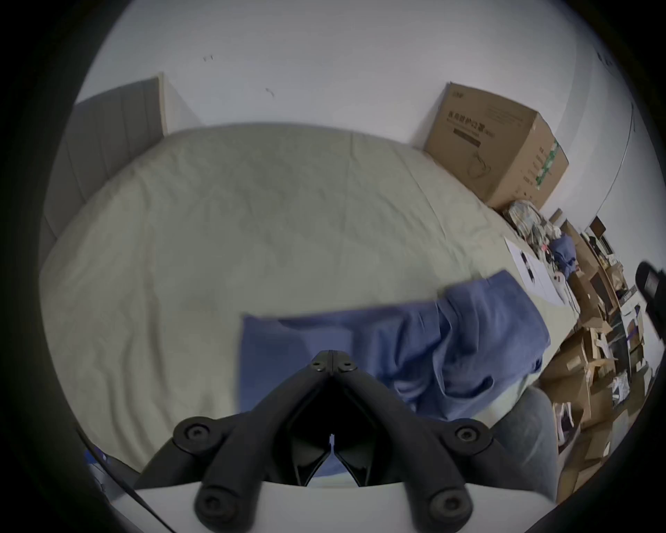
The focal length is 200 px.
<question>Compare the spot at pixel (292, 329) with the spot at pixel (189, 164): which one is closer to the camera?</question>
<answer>spot at pixel (292, 329)</answer>
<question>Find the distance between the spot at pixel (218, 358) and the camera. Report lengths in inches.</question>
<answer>6.1</answer>
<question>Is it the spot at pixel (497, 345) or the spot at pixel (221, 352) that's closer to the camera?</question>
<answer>spot at pixel (221, 352)</answer>
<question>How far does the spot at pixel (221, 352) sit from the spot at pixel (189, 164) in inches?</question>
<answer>19.6</answer>
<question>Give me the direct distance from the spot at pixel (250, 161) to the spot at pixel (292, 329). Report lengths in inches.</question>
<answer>17.1</answer>
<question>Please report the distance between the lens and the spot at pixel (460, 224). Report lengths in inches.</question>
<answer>16.9</answer>
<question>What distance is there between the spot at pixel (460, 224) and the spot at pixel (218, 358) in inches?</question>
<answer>21.6</answer>
